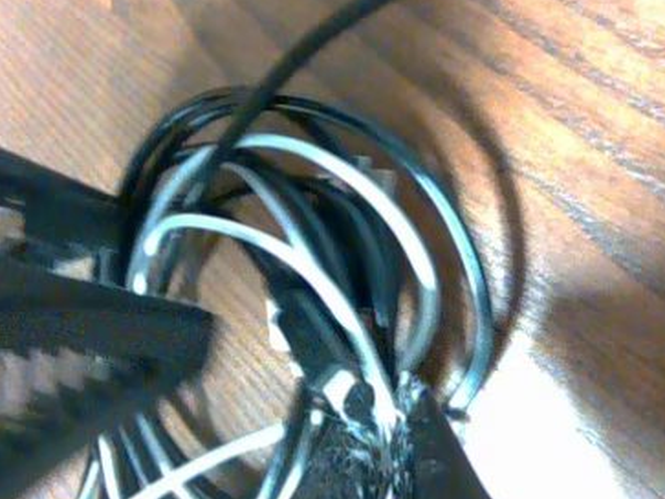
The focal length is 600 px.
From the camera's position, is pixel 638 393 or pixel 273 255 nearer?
pixel 638 393

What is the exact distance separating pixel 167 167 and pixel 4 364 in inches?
3.42

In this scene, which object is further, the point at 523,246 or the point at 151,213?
the point at 151,213

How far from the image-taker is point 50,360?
0.340 feet

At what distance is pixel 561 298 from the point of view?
0.397ft

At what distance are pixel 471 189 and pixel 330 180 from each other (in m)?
0.033

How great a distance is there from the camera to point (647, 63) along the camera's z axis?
0.115 metres

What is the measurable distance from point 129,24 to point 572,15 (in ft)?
0.491

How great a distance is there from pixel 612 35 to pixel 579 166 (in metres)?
0.028

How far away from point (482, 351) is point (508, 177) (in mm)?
38

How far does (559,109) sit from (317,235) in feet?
0.193

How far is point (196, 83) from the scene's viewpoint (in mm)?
186

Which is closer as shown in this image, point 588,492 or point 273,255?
point 588,492

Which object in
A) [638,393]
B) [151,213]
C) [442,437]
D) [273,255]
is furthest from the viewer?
[151,213]

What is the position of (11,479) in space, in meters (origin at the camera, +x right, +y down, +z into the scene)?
(-0.054, 0.039, 0.105)

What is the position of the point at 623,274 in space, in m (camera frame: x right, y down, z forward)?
(0.058, 0.005, 0.115)

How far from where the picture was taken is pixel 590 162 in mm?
119

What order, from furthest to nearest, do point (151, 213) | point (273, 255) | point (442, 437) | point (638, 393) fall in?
point (151, 213), point (273, 255), point (638, 393), point (442, 437)

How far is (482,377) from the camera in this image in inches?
5.02

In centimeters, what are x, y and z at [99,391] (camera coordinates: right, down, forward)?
(-4.3, 2.6, 11.5)

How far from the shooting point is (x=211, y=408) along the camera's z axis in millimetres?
171

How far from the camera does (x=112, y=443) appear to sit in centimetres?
16.9

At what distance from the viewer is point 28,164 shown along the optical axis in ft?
0.508
